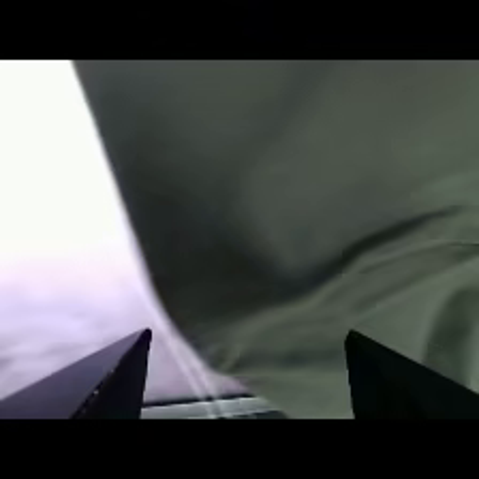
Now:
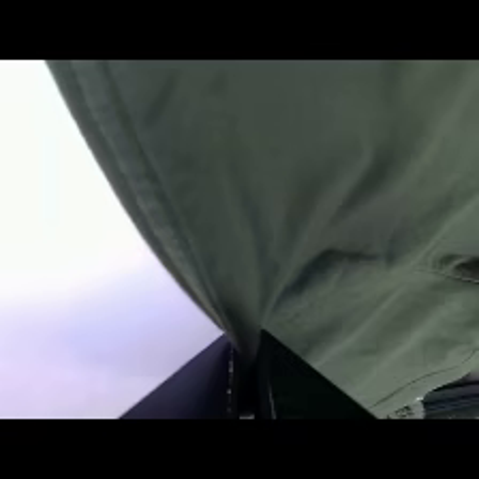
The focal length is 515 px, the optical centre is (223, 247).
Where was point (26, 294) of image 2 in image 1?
out of view
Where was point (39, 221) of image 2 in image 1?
out of view
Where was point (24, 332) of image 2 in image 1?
out of view
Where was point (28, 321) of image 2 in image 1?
out of view
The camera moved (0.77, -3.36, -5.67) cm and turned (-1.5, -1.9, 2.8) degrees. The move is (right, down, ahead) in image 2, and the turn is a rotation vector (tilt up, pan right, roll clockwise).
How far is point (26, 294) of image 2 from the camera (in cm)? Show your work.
Same point in image 1: out of view, so can't triangulate
Depth by eye ≈ 18.1 cm
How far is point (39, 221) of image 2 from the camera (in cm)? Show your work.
Same point in image 1: out of view, so can't triangulate
Depth by eye ≈ 16.8 cm
